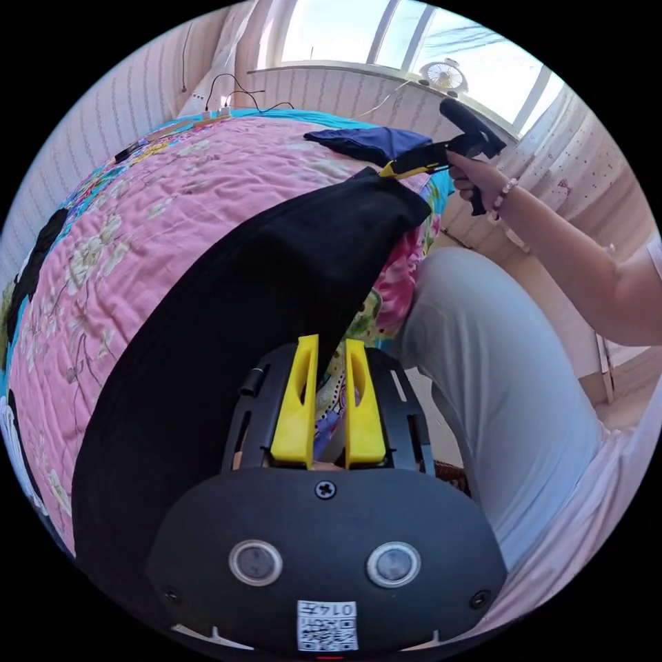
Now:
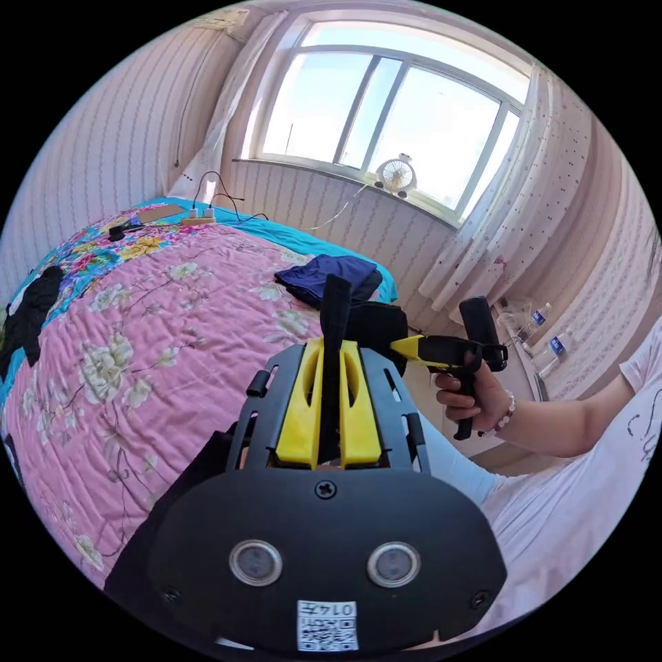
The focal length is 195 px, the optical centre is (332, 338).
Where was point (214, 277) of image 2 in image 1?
[228, 144]
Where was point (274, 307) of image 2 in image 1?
[303, 155]
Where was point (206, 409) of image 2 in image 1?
[187, 249]
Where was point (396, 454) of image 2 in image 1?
on the gripper
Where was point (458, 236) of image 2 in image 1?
[519, 147]
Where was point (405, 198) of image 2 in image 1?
[455, 98]
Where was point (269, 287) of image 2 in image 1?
[297, 143]
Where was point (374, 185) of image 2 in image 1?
[418, 82]
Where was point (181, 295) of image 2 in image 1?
[188, 163]
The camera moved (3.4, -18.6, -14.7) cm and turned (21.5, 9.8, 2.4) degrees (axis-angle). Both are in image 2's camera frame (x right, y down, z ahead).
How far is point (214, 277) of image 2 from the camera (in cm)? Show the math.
In image 1: (228, 144)
Lens distortion: too large to triangulate
Depth ≈ 63.2 cm
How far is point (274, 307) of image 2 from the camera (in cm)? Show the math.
In image 1: (303, 155)
Lens distortion: too large to triangulate
Depth ≈ 60.9 cm
